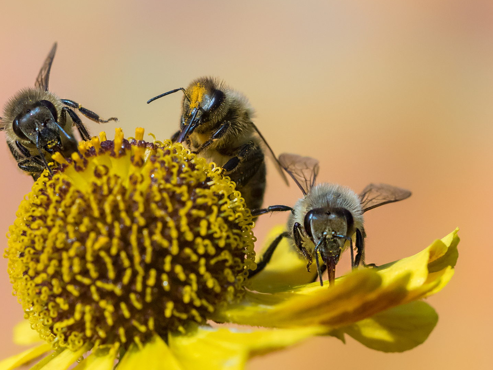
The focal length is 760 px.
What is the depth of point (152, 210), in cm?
5.6
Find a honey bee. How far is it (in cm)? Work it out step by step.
Position in the image: (327, 217)
Edges: (249, 275), (406, 189)
Apparent span = √((406 - 249)² + (275 - 189)²) = 179 px
Actual span ≈ 1.4 cm
Distance from the camera = focal length × actual span / apparent span = 760 × 1.4 / 179 = 5.9 cm
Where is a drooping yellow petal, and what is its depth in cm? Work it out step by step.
Position in the image: (351, 293)
Edges: (218, 319), (454, 263)
Apparent span = √((454 - 218)² + (319 - 263)²) = 243 px
Actual span ≈ 1.6 cm
Distance from the camera = focal length × actual span / apparent span = 760 × 1.6 / 243 = 5.0 cm
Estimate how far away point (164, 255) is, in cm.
5.5
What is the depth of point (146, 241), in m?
0.054
